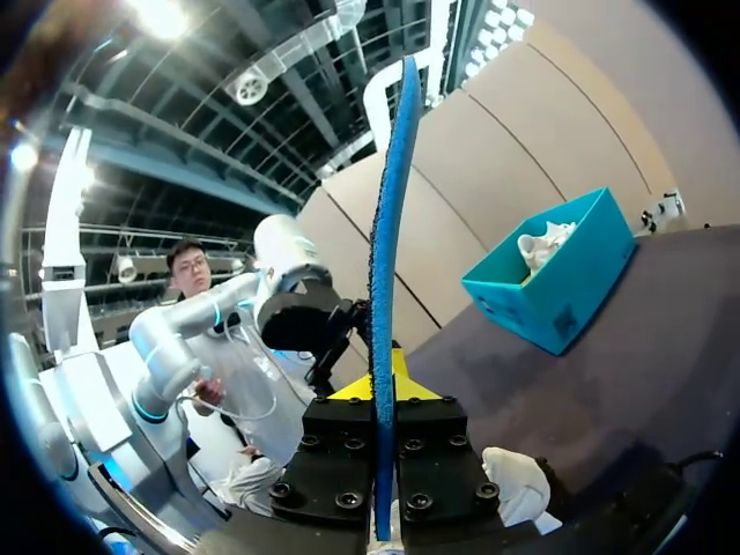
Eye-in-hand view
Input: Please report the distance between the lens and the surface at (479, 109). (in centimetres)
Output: Approx. 146.5 centimetres
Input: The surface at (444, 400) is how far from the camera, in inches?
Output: Approx. 3.2 inches
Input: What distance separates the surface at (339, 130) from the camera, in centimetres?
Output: Approx. 511.9 centimetres
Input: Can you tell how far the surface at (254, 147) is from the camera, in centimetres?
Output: Approx. 402.1 centimetres
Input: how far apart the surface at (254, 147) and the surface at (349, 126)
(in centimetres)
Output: Approx. 247.4 centimetres
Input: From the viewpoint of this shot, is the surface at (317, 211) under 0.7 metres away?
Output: No
